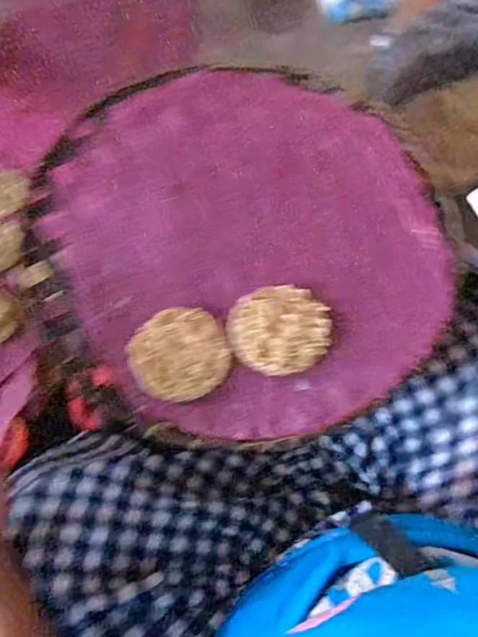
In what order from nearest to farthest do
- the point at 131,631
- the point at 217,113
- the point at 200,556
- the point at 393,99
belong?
the point at 131,631
the point at 200,556
the point at 217,113
the point at 393,99

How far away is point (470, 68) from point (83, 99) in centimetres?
60.9

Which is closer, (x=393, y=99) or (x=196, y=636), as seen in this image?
(x=196, y=636)

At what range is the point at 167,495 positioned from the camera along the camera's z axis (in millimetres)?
406

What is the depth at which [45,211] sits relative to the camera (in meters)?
0.429

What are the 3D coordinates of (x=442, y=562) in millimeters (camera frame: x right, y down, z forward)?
(138, 165, 322)

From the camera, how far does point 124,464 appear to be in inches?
16.65

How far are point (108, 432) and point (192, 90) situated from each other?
37.0 cm

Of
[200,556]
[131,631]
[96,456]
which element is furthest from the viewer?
[96,456]

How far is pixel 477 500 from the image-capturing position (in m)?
0.396

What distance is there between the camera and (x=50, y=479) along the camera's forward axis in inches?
15.73

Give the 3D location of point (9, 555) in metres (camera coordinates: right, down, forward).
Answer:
(-0.165, 0.171, 0.341)

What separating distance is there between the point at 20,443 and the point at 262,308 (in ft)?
1.103

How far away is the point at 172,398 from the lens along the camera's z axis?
37.4 centimetres

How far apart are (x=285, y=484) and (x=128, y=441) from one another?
15.9 centimetres

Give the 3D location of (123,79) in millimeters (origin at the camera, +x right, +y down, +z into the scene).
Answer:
(-202, -420, 832)

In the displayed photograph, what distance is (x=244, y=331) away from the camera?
0.393 metres

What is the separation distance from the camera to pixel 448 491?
16.12 inches

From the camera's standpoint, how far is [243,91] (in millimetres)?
484

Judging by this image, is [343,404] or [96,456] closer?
[343,404]

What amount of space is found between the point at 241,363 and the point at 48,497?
7.48 inches

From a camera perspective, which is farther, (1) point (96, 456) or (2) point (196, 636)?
(1) point (96, 456)

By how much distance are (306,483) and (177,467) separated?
0.428 feet
